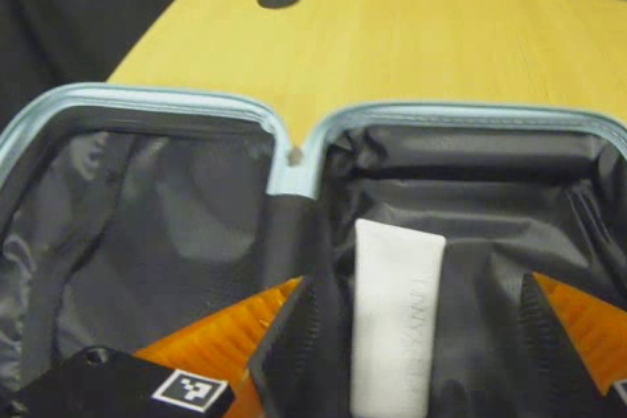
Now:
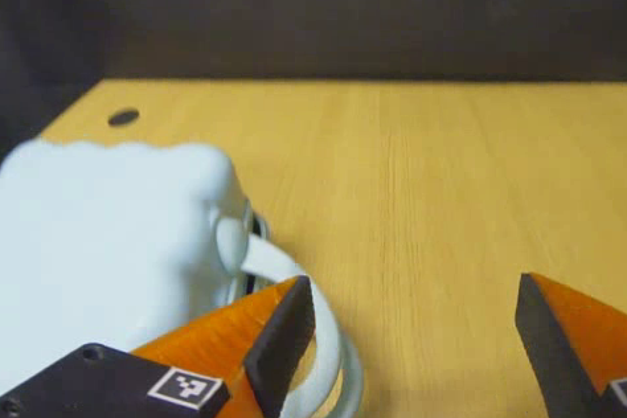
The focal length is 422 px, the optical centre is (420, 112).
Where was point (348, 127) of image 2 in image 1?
[563, 32]
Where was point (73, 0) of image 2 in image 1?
out of view
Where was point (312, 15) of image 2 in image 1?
out of view
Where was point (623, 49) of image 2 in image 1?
out of view
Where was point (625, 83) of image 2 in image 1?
out of view
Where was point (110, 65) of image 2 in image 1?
out of view
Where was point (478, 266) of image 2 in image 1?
out of view
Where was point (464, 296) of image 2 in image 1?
out of view
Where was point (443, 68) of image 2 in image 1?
out of view
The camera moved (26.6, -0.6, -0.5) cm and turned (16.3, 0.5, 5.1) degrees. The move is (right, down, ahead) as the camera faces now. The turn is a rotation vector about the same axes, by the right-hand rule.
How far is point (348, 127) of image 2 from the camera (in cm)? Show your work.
In image 1: (563, 32)
Lens distortion: too large to triangulate
Estimated depth ~ 53.3 cm
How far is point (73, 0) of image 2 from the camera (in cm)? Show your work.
In image 1: out of view, so can't triangulate
Estimated depth ~ 50.2 cm
